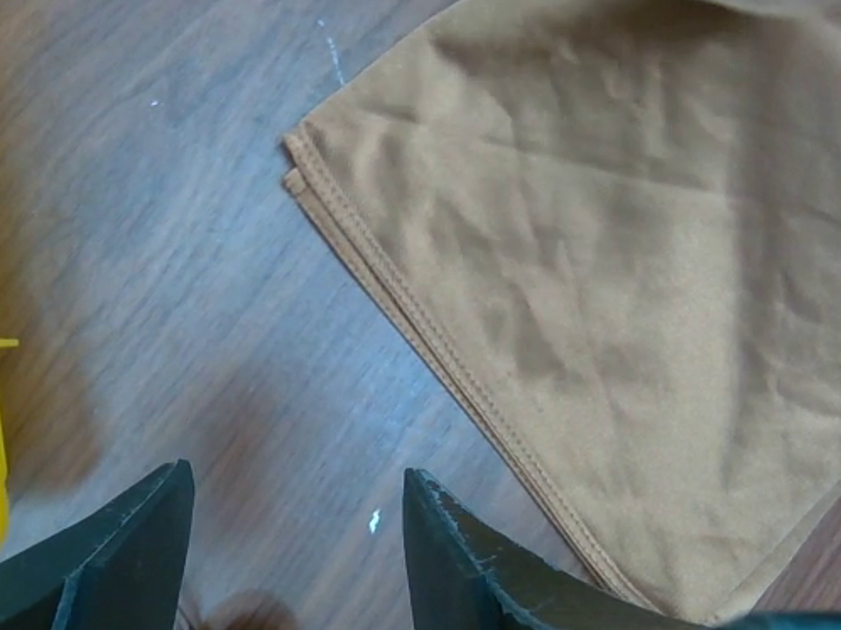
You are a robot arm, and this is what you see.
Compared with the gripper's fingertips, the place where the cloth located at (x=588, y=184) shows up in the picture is higher.
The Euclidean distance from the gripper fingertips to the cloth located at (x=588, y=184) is 18.0 centimeters.
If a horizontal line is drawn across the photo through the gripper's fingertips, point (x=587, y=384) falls above it.
